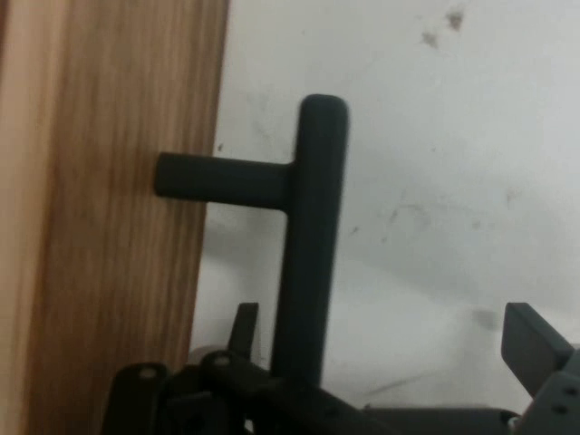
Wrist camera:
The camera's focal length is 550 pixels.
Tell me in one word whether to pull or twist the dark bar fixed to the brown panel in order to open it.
Pull
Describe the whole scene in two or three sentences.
A dark bar handle sticks out from a brown wood-grained panel on the left, over a pale, scuffed surface. Black gripper parts are visible along the bottom and at the lower right, with the handle's lower end by the left finger.
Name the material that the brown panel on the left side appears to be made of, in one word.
Wood
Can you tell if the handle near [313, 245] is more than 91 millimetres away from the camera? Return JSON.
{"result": true}
